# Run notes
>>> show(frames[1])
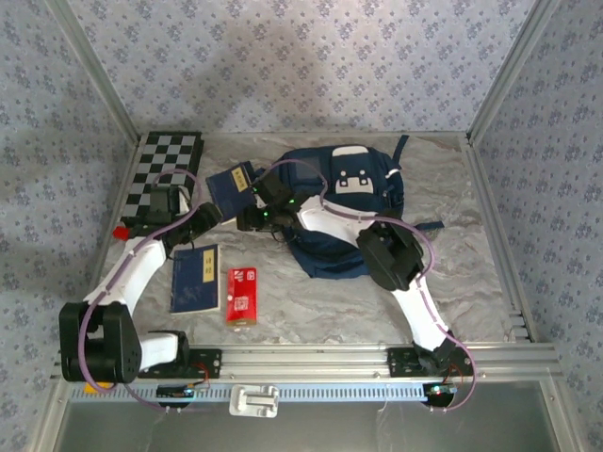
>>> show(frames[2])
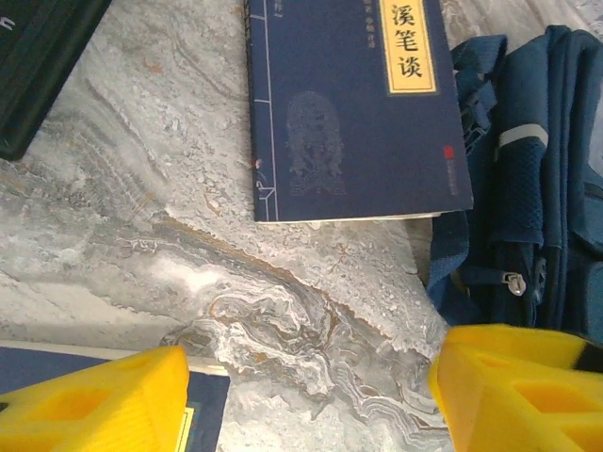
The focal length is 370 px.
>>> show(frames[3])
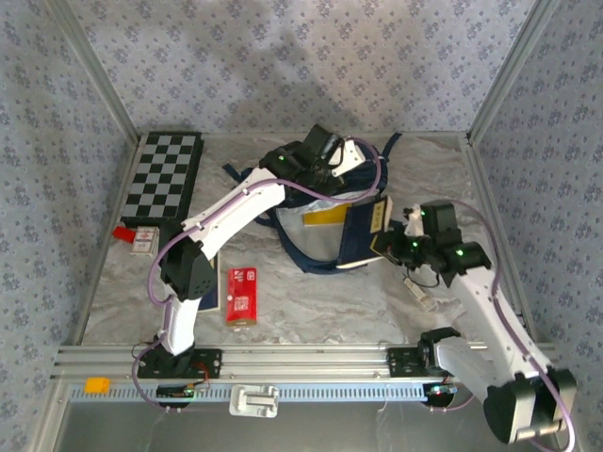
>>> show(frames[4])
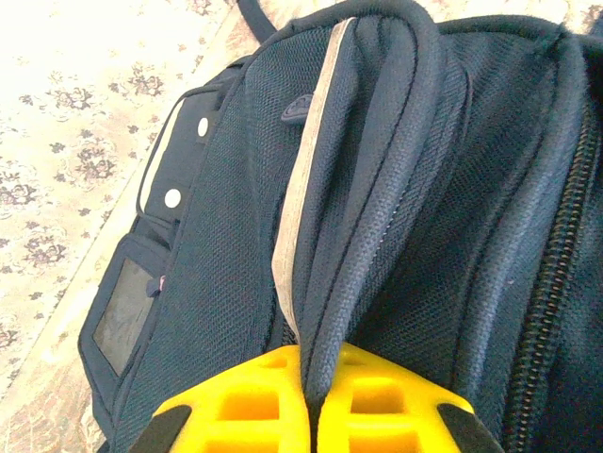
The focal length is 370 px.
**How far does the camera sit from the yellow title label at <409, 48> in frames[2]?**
0.240 meters.

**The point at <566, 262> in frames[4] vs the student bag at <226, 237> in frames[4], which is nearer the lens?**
The point at <566, 262> in frames[4].

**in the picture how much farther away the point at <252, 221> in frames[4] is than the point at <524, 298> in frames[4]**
0.030 meters.

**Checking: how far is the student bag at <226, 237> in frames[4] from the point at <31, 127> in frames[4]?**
0.359 meters.

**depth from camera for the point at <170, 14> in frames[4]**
0.420 meters.

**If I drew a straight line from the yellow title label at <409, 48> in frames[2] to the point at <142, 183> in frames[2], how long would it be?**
0.186 meters.

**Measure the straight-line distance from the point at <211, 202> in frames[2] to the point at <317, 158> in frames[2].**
0.066 meters.

